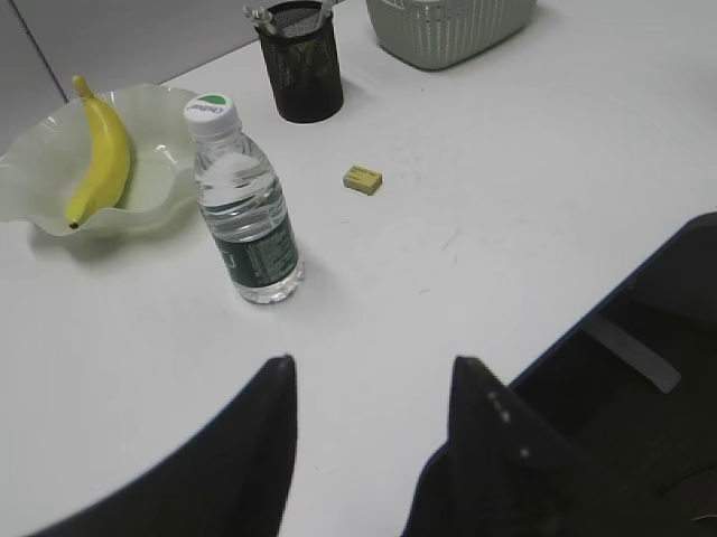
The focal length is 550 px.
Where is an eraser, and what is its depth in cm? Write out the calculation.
Pixel: (362, 178)
Edge pixels: (345, 174), (380, 186)
Size in the image = √((380 − 345)² + (186 − 174)²) = 37 px
Real size ≈ 3.6 cm
Depth = focal length × real size ÷ size in the image = 550 × 3.6 ÷ 37 = 53.5 cm
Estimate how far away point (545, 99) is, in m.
0.59
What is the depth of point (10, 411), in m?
0.40
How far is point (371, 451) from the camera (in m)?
0.36
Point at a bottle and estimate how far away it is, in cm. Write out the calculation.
Pixel: (247, 207)
Edge pixels: (201, 209), (281, 187)
Size in the image = √((281 − 201)² + (209 − 187)²) = 83 px
Real size ≈ 5.6 cm
Depth = focal length × real size ÷ size in the image = 550 × 5.6 ÷ 83 = 37.1 cm
